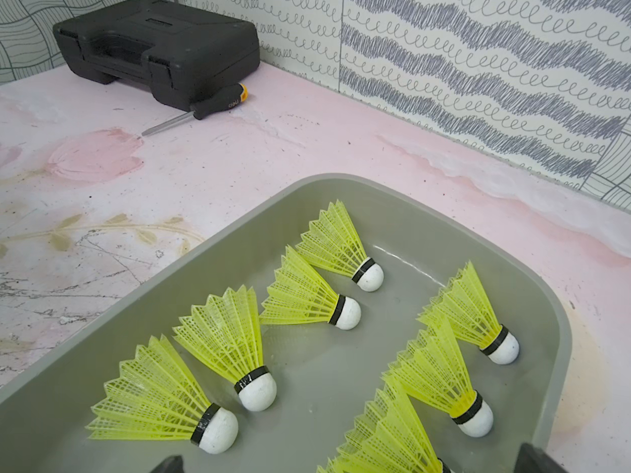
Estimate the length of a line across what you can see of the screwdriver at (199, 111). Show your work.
Actual size ≈ 13.9 cm
Endpoints: (156, 133), (246, 88)
Size in pixels = sqrt((246 - 156)^2 + (133 - 88)^2) = 101 px
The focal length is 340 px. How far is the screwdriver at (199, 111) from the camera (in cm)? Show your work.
Depth = focal length * actual size / size in pixels = 340 * 13.9 / 101 = 46.8 cm
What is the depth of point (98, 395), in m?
0.23
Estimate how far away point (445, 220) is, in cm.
29.9
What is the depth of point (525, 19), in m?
0.40
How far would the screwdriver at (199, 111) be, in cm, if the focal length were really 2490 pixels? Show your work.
Depth = focal length * actual size / size in pixels = 2490 * 13.9 / 101 = 342.7 cm
